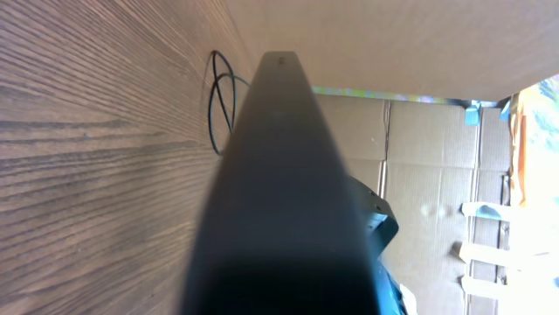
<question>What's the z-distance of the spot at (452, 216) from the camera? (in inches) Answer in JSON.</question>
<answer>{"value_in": 38.2}</answer>
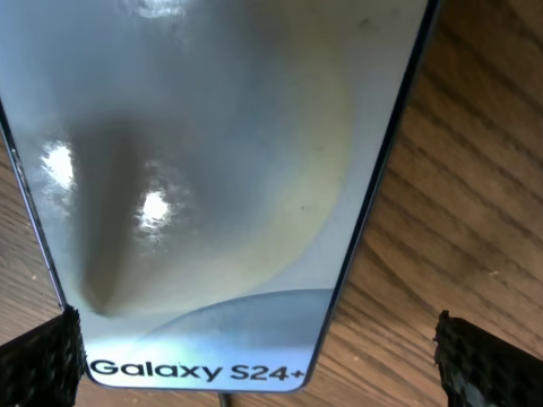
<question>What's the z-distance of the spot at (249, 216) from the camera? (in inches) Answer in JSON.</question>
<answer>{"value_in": 3.2}</answer>
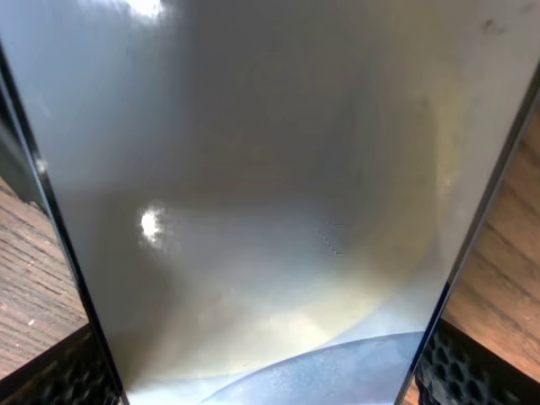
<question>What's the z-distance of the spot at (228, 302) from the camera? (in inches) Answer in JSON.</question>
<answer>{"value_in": 2.8}</answer>
